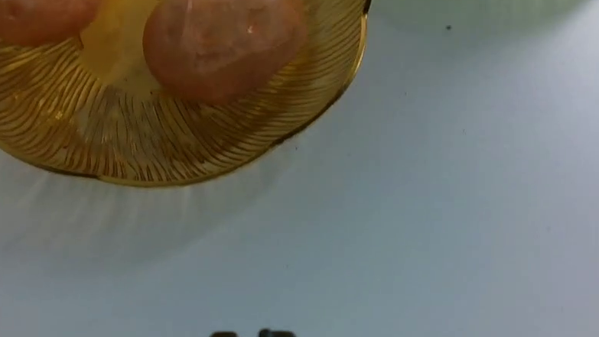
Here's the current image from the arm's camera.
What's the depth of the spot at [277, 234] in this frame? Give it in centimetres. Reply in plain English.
37.6 centimeters.
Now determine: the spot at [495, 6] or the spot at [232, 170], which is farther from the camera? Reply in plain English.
Probably the spot at [495, 6].
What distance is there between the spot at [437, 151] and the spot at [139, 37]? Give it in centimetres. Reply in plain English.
Close to 18.7 centimeters.
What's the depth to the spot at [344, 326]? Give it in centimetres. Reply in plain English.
Roughly 35.9 centimeters.
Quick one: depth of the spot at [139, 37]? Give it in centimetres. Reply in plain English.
It's 41.1 centimeters away.
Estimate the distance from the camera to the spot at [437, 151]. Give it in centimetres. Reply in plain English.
Estimated at 40.4 centimeters.
